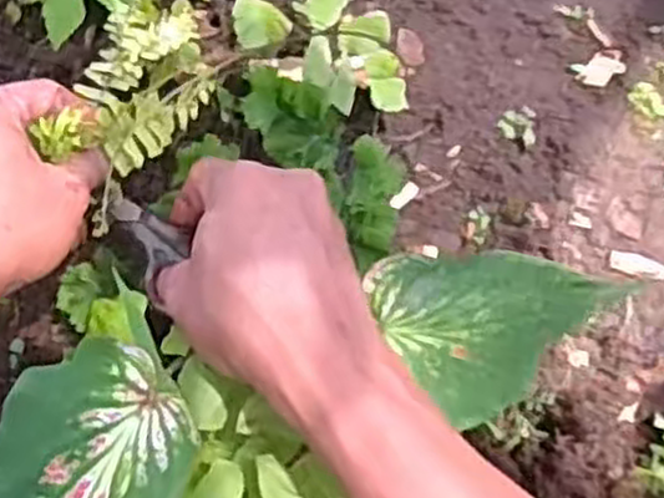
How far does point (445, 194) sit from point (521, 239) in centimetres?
5.7

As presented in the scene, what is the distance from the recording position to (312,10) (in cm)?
51.9

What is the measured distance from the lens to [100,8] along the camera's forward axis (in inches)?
20.44

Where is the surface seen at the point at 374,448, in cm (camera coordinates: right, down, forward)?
(1.1, 6.7, 34.6)

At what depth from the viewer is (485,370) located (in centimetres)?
42.8

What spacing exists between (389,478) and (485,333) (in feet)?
0.347

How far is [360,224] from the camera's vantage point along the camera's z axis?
454 millimetres

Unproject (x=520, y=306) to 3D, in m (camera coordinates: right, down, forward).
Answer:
(0.075, 0.022, 0.429)

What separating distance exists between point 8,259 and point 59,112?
8.7 cm

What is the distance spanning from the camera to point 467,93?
0.614 m

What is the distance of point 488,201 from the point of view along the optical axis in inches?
23.60

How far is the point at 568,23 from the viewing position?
2.169 feet

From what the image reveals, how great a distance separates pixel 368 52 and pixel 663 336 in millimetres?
248

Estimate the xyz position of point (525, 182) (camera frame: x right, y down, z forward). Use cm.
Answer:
(11.3, -4.5, 61.5)

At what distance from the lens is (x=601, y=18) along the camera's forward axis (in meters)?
0.671

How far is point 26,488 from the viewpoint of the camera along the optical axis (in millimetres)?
326
